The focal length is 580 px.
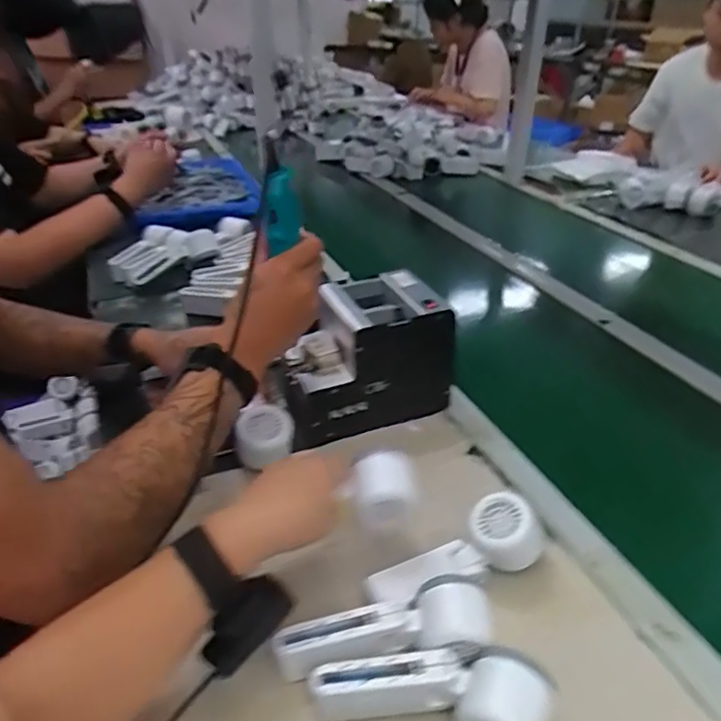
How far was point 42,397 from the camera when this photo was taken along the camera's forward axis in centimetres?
111.1

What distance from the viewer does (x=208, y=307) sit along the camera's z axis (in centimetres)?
90.8

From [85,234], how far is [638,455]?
1.261 m

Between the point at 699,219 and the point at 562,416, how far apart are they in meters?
0.524

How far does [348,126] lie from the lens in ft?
7.197

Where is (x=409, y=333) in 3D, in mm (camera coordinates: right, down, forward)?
(54, -30, 636)

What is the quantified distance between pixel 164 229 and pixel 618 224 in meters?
0.979

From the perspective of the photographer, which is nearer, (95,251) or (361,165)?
(95,251)

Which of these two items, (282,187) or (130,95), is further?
(130,95)

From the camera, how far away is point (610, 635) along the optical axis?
46.7 centimetres

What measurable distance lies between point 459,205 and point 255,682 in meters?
1.537

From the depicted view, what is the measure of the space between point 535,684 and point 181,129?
1146mm

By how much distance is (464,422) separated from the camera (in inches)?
27.15

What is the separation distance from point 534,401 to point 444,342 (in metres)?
0.739

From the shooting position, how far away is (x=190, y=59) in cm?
180.9

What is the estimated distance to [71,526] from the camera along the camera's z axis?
1.345 feet

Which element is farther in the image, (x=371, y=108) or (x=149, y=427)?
(x=371, y=108)

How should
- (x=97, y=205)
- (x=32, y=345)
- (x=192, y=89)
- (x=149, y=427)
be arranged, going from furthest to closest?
(x=192, y=89)
(x=97, y=205)
(x=32, y=345)
(x=149, y=427)

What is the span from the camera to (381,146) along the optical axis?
1.565 m

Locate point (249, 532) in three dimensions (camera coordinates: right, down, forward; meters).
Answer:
(-0.079, 0.123, 0.417)

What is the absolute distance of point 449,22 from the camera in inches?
75.87

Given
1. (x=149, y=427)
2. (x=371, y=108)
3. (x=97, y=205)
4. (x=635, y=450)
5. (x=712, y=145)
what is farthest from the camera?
(x=371, y=108)

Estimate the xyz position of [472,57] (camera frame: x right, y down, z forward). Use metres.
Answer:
(0.384, -1.036, 1.989)
